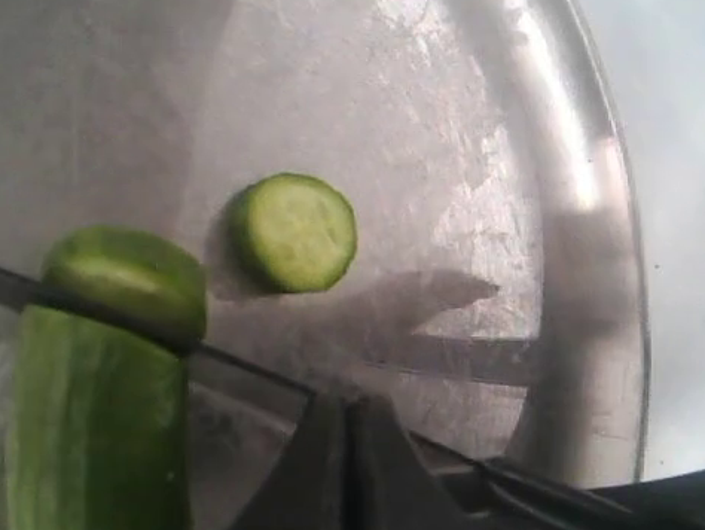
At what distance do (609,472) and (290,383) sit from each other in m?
0.081

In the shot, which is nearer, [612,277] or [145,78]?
[145,78]

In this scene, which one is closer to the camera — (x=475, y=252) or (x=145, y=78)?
(x=145, y=78)

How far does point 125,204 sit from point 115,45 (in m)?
0.025

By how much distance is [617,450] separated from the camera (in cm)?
16.5

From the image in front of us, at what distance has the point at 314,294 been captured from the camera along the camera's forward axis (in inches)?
5.17

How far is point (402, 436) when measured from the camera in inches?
3.93

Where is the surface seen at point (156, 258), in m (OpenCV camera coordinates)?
(-0.028, -0.001, 0.104)

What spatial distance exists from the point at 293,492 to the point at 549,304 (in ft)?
0.311

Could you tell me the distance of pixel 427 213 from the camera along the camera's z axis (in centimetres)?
14.8

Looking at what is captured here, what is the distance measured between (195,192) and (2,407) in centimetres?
4.3

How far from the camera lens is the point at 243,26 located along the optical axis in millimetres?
128

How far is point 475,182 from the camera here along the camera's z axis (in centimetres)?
15.6

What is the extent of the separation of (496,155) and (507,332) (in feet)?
0.126

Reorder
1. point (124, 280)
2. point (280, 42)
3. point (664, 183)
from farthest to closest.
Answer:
point (664, 183)
point (280, 42)
point (124, 280)

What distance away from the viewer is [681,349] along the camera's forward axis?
0.203 m

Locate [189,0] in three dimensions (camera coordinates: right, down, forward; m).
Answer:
(-0.028, -0.045, 0.123)

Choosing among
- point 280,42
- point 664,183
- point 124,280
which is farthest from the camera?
point 664,183

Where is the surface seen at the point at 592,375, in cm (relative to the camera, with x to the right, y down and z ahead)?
(5.3, 2.5, 16.5)

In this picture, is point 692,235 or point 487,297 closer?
point 487,297

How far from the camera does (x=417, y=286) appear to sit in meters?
0.145

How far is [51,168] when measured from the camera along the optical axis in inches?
4.24

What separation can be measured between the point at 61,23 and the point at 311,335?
0.065 m
